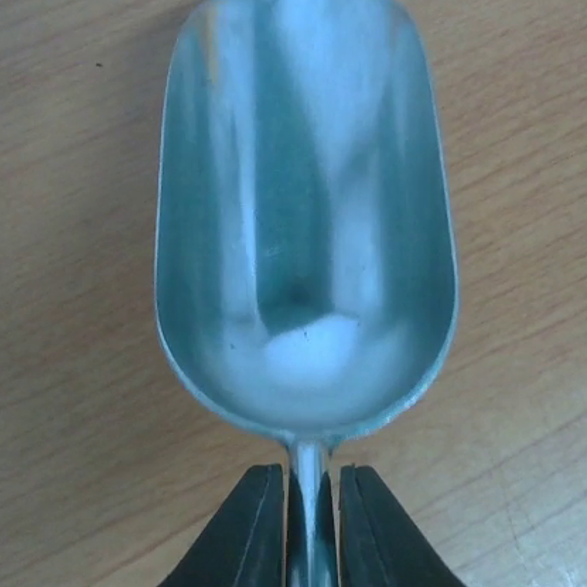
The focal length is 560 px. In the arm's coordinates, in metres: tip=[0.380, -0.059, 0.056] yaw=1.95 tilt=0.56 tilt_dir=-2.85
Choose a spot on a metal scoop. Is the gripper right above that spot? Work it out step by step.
Metal scoop: pixel (352, 292)
Going straight down, the gripper lands at: (303, 461)
Error right in the picture: about 0.010 m
Error up in the picture: about 0.039 m
Picture right, in the arm's axes = (cos(yaw), sin(yaw)) = (cos(1.95), sin(1.95)) = (-0.370, 0.929)
Picture up, in the arm's axes = (-sin(yaw), cos(yaw)) = (-0.929, -0.370)
Move = error right * picture right + error up * picture up = 0.010 * (-0.370, 0.929) + 0.039 * (-0.929, -0.370) = (-0.040, -0.005) m
New position = tip + move = (0.380, -0.059) + (-0.040, -0.005) = (0.340, -0.064) m
Distance to move = sqrt((-0.040)^2 + (-0.005)^2) = 0.040 m
Lined up (within 0.02 m)? 0.040 >= 0.02, so no
